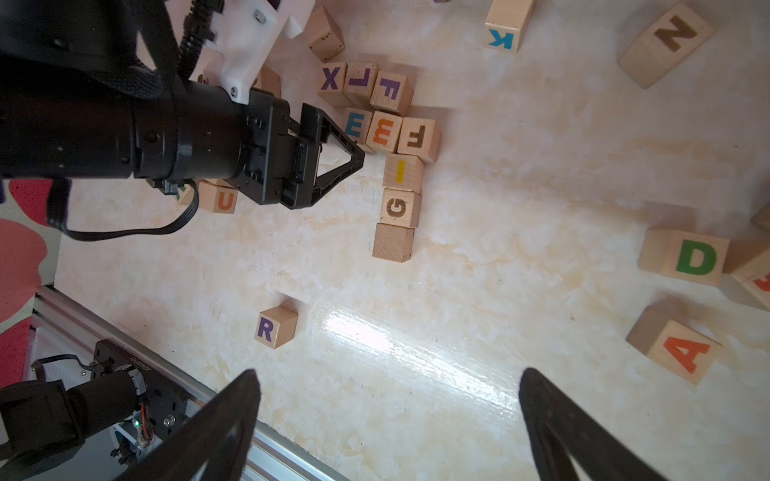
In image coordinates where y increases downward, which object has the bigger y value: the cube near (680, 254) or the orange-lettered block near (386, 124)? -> The cube
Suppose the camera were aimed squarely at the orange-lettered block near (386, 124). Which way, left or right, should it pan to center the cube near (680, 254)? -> Right
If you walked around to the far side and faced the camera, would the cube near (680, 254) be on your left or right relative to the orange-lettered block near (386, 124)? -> Left
